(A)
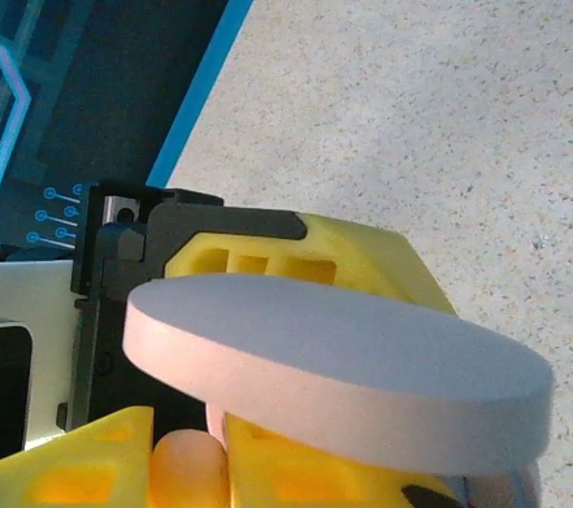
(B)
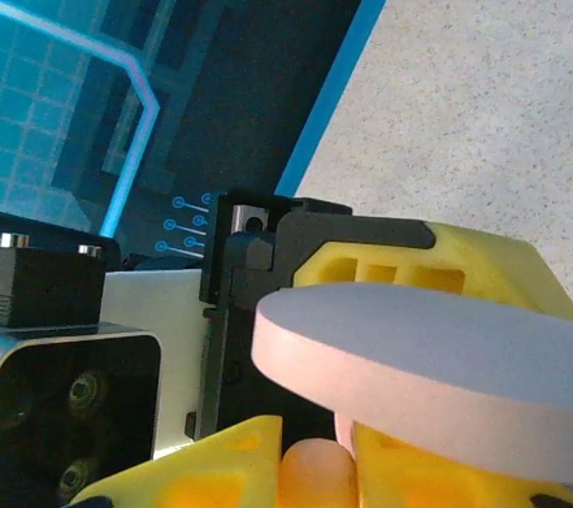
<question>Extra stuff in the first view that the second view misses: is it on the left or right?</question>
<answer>right</answer>
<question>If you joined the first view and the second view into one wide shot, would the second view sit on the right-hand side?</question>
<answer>no</answer>
